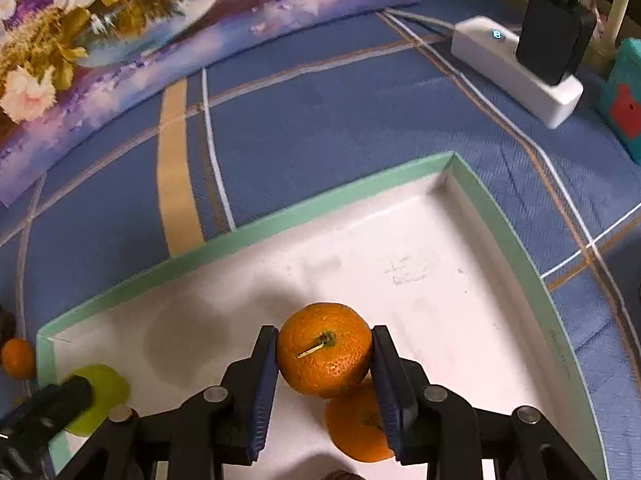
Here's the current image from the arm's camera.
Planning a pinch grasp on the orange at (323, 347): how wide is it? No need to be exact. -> Approximately 31 millimeters.
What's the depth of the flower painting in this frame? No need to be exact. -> Approximately 199 millimeters.
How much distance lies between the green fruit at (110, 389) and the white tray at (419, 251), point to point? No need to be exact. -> Approximately 189 millimeters.
